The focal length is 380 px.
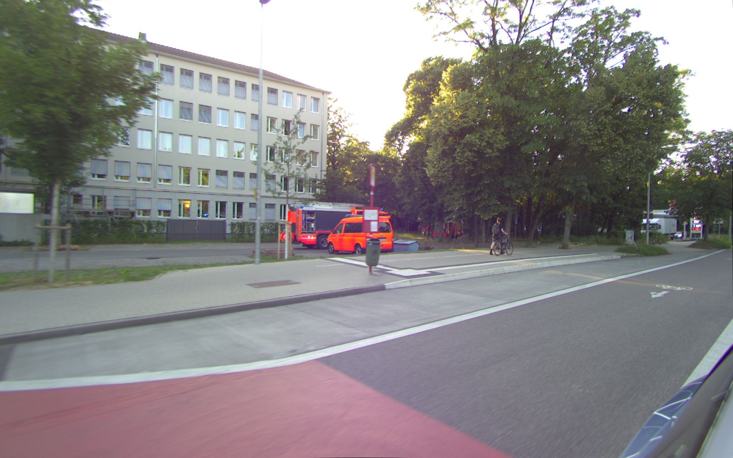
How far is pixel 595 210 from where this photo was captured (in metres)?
44.6

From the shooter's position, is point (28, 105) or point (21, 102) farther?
point (21, 102)

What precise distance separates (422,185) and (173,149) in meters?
25.1

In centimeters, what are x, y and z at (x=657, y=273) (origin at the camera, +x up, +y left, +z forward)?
(-163, -1016, 1302)

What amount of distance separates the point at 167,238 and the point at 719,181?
156ft

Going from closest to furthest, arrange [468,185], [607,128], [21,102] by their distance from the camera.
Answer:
[21,102], [607,128], [468,185]

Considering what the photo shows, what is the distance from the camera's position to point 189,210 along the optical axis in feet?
128

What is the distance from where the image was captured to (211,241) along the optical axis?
1229 inches

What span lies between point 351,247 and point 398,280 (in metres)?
10.8

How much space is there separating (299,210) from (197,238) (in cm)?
1099

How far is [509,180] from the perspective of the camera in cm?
2423

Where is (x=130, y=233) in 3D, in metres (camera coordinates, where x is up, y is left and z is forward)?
(-0.60, 17.16, 28.17)

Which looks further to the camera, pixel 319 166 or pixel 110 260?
pixel 319 166

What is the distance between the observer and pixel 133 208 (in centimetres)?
3624

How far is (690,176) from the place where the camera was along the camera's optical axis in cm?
3737

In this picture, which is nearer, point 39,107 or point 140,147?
point 39,107

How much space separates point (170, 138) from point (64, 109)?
3387 cm

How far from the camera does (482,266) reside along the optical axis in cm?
1345

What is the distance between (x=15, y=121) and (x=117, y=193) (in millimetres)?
31498

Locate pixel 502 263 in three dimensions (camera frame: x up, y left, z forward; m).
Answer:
(-1.42, -5.31, 14.22)

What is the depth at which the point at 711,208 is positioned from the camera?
35.1 metres

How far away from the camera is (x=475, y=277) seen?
39.4 feet

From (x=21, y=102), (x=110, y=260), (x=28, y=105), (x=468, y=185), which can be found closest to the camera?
(x=28, y=105)
